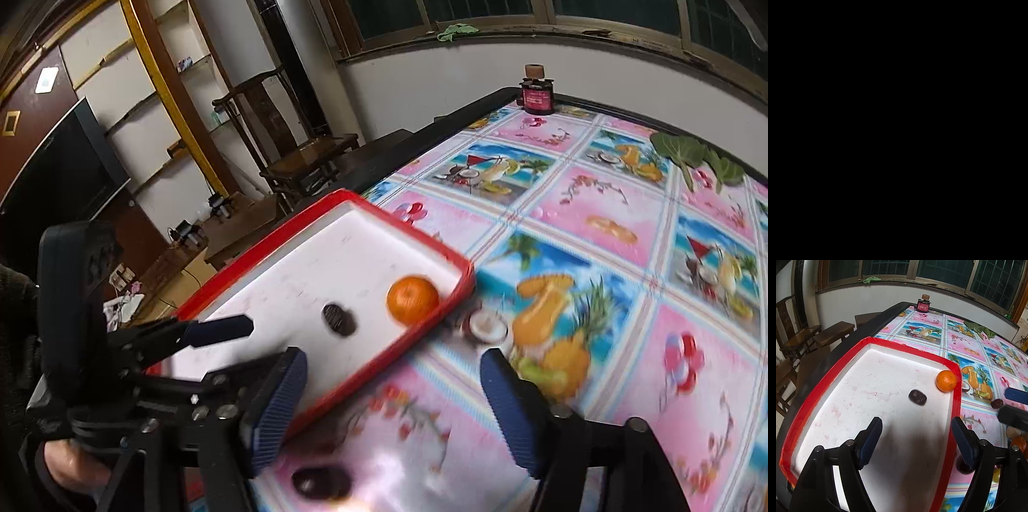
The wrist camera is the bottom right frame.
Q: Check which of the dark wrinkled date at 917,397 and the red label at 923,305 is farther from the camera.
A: I think the red label.
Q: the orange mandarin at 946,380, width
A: Close to 1.4 inches.
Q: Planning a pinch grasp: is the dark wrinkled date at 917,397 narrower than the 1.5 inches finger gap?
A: Yes
